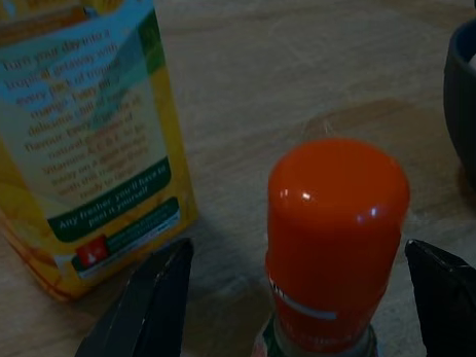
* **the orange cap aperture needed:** 0.025 m
